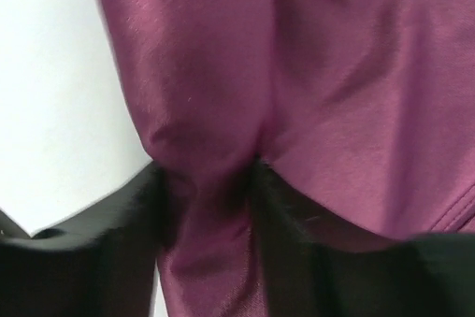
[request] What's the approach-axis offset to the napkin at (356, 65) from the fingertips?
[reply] 2.4cm.
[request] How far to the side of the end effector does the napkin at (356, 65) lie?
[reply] 5.9cm to the right.
